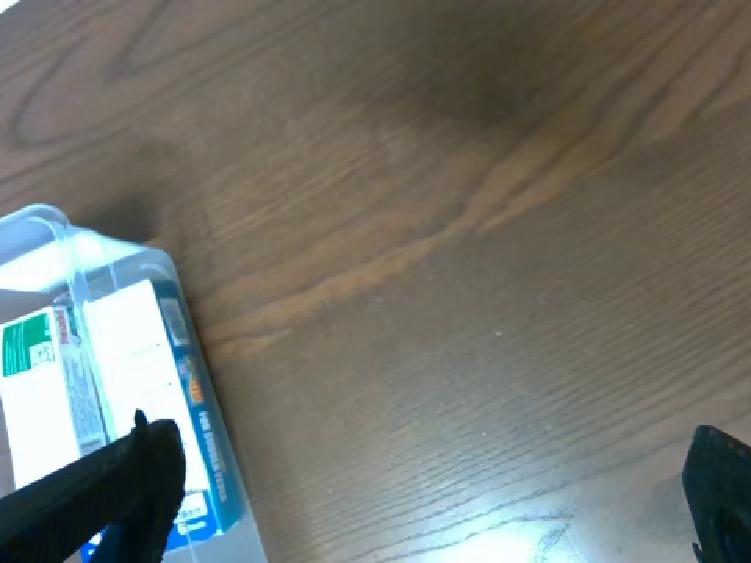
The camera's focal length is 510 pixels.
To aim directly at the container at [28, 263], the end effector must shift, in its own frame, down.
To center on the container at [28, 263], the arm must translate left.
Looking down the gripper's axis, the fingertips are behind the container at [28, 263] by 9 inches.
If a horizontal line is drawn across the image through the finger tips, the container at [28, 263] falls above it.
